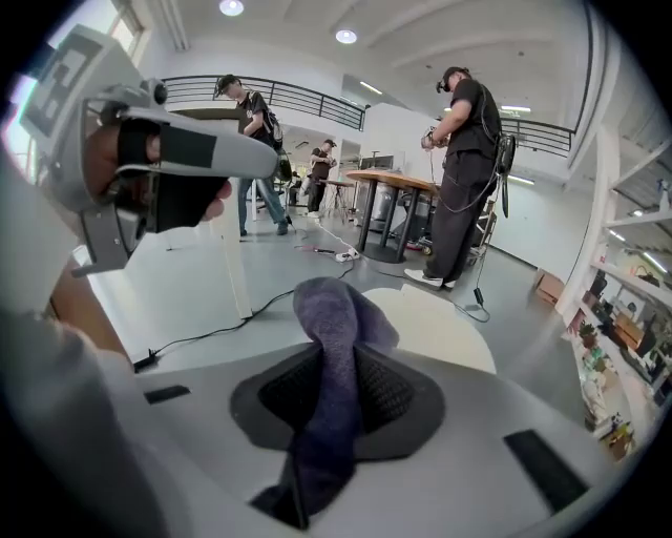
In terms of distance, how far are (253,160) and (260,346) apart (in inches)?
24.58

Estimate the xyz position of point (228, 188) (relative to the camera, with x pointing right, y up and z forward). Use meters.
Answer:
(-0.095, 0.067, 0.115)

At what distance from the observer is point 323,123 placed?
387.6cm

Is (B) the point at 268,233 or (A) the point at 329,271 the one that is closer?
(A) the point at 329,271

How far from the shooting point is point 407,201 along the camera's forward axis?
1875 mm

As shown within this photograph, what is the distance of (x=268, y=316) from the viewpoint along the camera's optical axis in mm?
668

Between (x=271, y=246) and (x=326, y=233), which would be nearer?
(x=271, y=246)

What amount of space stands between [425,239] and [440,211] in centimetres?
96.0

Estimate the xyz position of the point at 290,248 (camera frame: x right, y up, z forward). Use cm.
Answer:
(-43.4, 15.6, 145.6)

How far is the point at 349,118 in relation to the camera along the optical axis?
13.537 feet

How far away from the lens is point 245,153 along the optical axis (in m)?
0.078

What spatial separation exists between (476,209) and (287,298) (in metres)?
1.243

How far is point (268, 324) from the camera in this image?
62.9 centimetres

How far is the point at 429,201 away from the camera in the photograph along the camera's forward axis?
1636 mm

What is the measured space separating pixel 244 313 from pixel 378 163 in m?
4.421

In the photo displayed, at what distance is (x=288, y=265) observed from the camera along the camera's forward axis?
1143 mm

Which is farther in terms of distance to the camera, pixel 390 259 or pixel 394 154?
pixel 394 154
